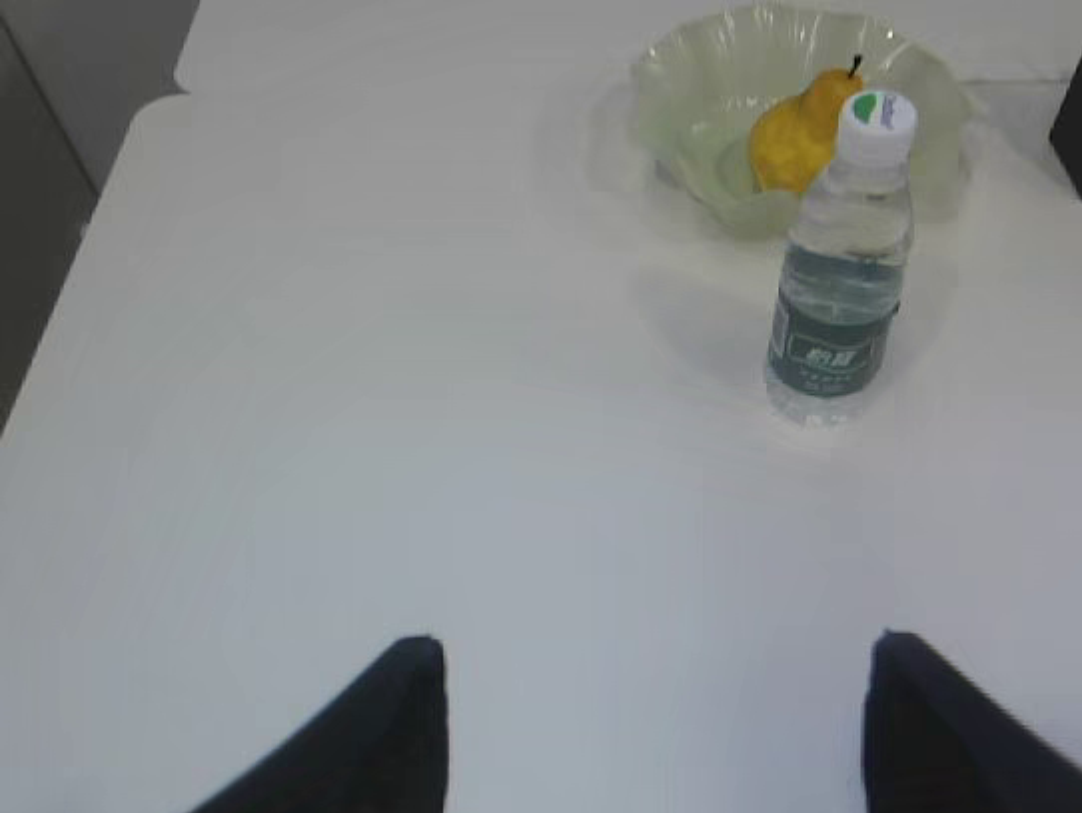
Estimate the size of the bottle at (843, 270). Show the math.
True size ≈ 16.5 cm
Edges: (814, 422), (878, 91)
Apparent size = √((878 - 814)² + (422 - 91)²) = 337 px
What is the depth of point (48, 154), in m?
1.280
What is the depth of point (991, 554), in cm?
47.0
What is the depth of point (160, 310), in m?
0.555
